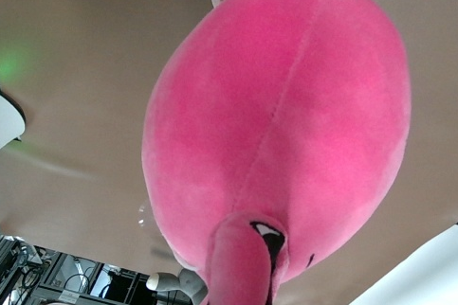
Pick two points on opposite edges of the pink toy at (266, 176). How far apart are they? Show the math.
Real size ≈ 12.7 cm
Opposite edges: (152, 97), (351, 235)
Size in pixels = √((351 − 152)² + (235 − 97)²) = 242 px
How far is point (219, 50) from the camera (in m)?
0.180
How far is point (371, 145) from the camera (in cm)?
18.2
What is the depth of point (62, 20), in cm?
55.2
